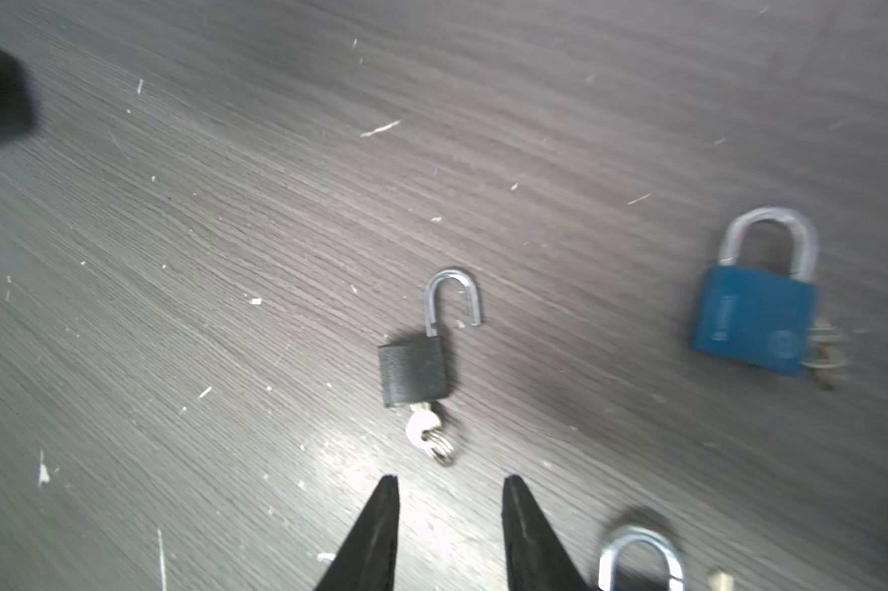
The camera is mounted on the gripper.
Input: Right or left — which way should the gripper go to back away from the shackle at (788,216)?
Output: Left
Input: Please indicate whether the robot's gripper is to the left or right of the small blue padlock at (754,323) in the image.
Output: Left
Input: In the image, going from the shackle to the small blue padlock, is the direction up or down?
Output: Down
